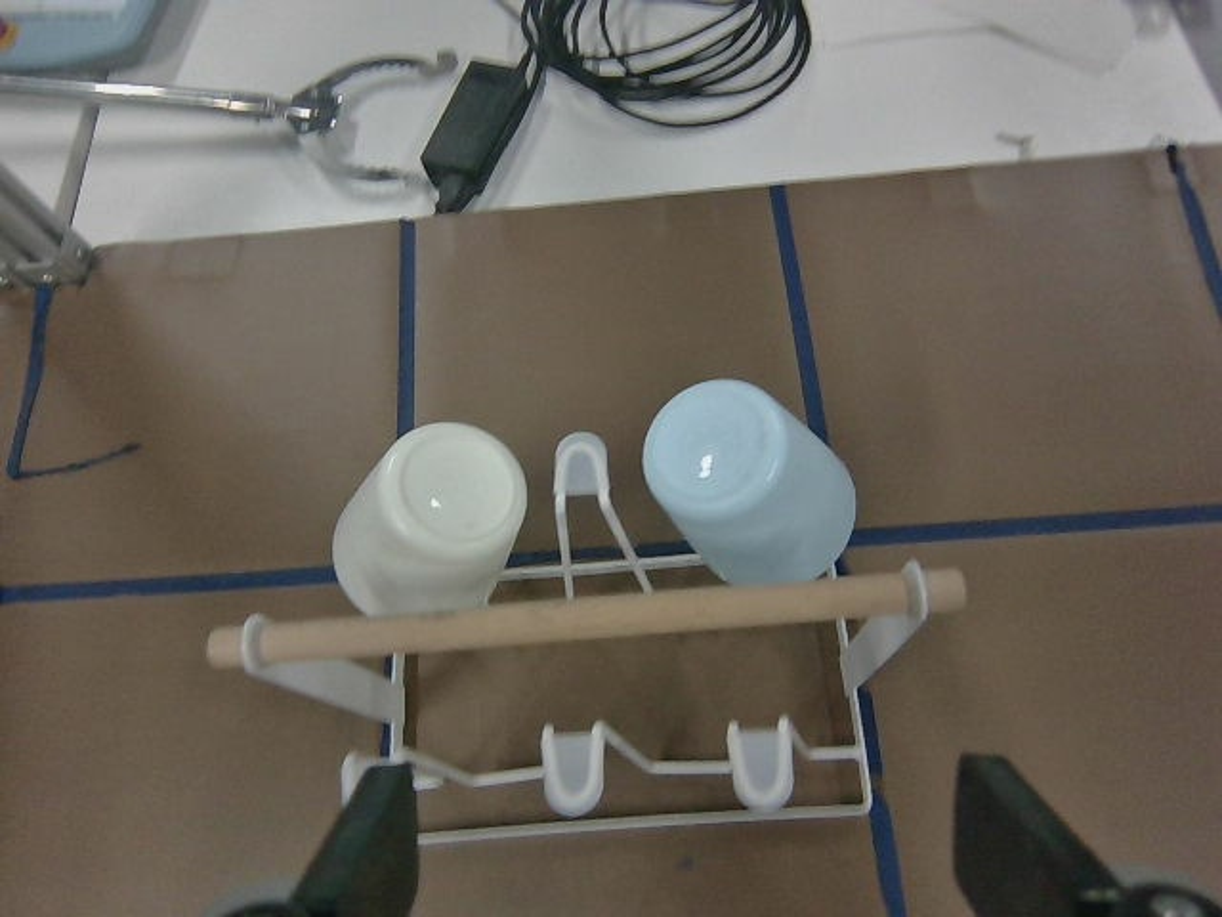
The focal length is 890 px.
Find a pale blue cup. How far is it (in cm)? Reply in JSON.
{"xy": [753, 488], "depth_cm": 34.2}
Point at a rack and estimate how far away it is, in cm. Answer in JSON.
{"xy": [302, 658], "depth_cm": 29.8}
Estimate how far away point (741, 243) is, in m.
0.546
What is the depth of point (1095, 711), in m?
0.429
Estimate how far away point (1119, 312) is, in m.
0.507
